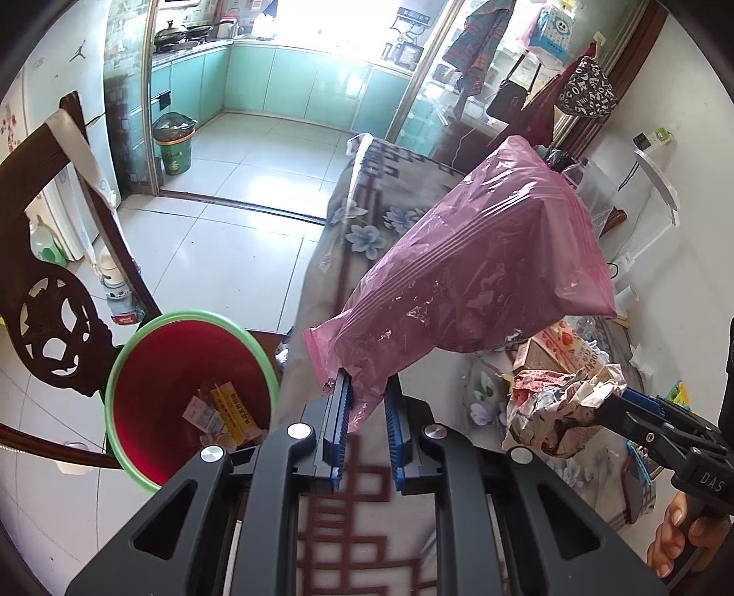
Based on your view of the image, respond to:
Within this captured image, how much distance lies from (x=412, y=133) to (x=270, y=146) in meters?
1.266

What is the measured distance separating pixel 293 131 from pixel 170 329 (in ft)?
7.465

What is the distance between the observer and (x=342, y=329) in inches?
4.53

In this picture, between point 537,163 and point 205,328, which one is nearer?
point 537,163

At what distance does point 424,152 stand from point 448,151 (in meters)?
0.113

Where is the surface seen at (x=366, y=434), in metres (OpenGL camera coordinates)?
(-0.001, -0.118, -0.246)

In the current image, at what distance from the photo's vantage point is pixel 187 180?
1.342 m

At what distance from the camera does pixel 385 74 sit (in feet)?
5.494

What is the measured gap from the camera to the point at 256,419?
1.502 ft

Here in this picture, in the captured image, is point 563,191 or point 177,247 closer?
point 563,191

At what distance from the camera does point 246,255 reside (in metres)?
1.195

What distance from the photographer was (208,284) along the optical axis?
105.9cm

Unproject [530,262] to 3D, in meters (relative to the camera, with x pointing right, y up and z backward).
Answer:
(0.046, 0.013, -0.069)

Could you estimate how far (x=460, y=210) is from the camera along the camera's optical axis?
8.3 centimetres

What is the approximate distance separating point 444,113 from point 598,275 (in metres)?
1.181

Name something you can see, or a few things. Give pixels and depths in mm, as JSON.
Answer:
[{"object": "red bin", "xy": [184, 366], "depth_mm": 388}, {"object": "worktop", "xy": [348, 219], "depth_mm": 396}]

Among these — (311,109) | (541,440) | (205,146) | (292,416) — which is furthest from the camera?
(311,109)

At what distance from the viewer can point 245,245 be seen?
122.2cm
